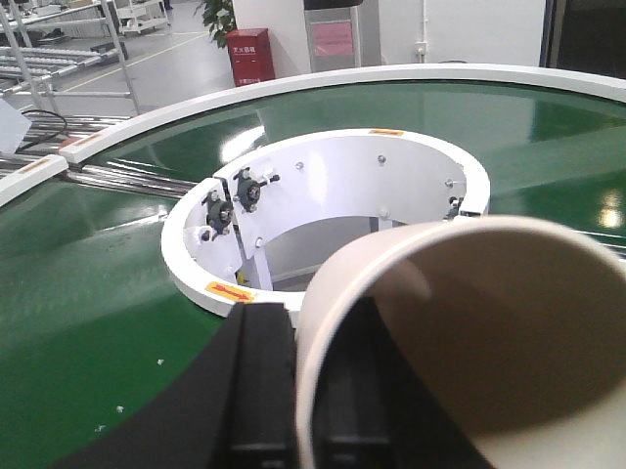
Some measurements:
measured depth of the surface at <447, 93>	1.4 m.
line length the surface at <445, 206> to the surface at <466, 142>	0.2 m.
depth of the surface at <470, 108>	1.3 m.
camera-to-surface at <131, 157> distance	1.3 m.
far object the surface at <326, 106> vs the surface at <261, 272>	The surface at <326, 106>.
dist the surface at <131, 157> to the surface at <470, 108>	0.9 m.
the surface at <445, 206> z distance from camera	1.0 m.
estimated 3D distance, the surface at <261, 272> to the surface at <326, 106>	0.5 m.
